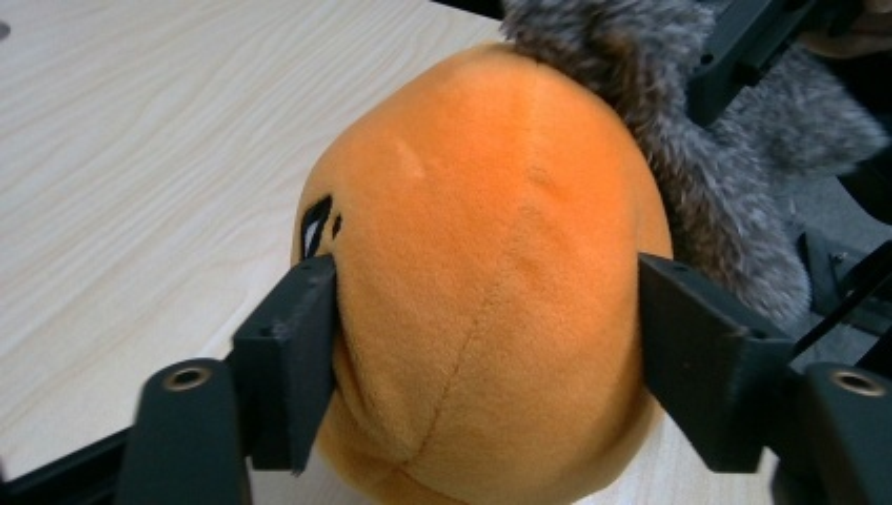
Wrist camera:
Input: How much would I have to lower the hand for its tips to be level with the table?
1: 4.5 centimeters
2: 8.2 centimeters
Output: 2
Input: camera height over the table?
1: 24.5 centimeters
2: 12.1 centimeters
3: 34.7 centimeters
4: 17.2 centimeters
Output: 4
